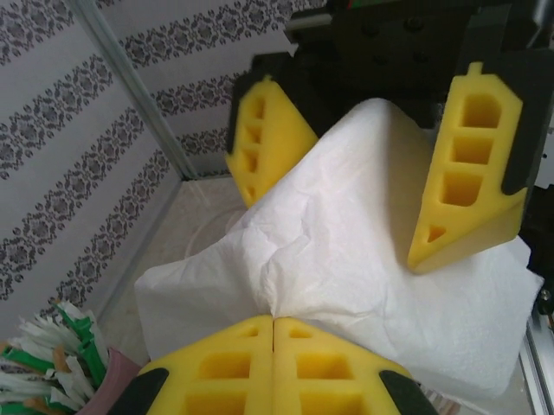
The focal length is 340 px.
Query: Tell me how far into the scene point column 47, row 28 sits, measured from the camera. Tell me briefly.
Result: Approximately 65.2cm.
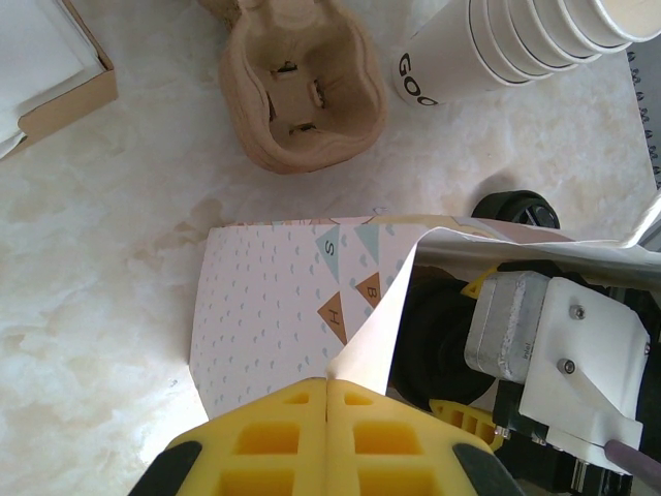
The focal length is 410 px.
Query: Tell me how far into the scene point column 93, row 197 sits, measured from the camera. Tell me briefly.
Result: Approximately 28.4cm.
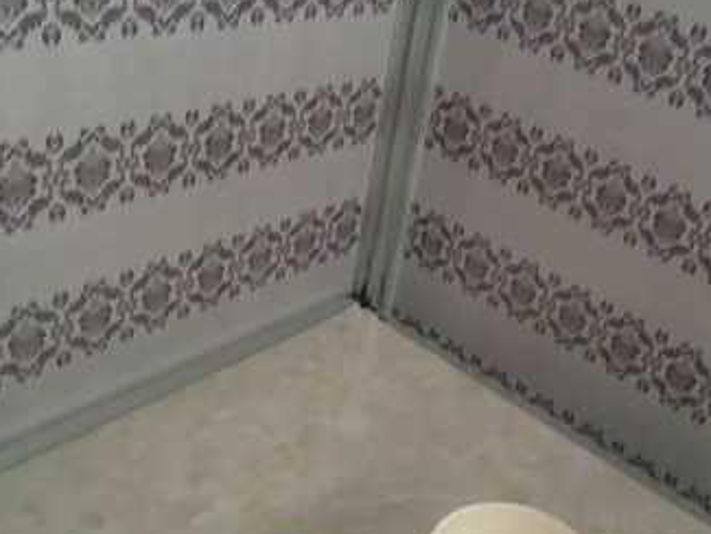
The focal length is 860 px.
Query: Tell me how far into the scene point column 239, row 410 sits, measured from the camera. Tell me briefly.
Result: Approximately 76.1cm.
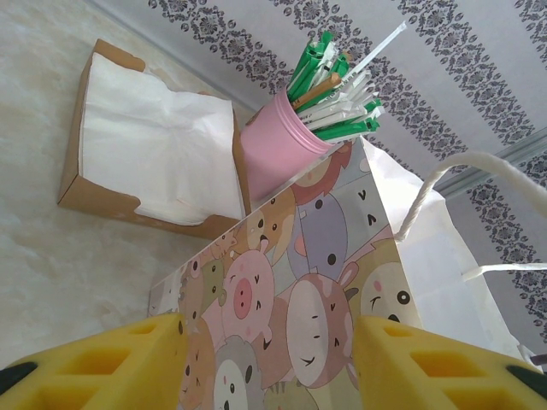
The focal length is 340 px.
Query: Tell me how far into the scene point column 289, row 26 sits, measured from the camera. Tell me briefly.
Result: Approximately 58.6cm.
